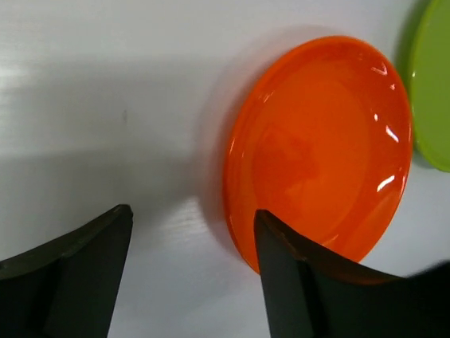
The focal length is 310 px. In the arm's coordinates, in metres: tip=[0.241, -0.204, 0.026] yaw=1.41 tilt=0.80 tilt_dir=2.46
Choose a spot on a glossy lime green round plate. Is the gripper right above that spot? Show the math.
Glossy lime green round plate: pixel (434, 60)
Spot straight below the gripper: (177, 205)
Error right in the picture ≈ 0.203 m
Error up in the picture ≈ 0.088 m
Picture right, in the arm's axes = (cos(yaw), sin(yaw)) = (cos(1.41), sin(1.41)) = (0.160, 0.987)
Picture up, in the arm's axes = (-sin(yaw), cos(yaw)) = (-0.987, 0.160)
Move = error right × picture right + error up × picture up = 0.203 × (0.160, 0.987) + 0.088 × (-0.987, 0.160) = (-0.054, 0.214) m
Target = tip + move = (0.241, -0.204) + (-0.054, 0.214) = (0.187, 0.010) m
Distance to move = √((-0.054)² + 0.214²) = 0.221 m
Lined up (within 0.02 m)? 0.221 ≥ 0.02, so no
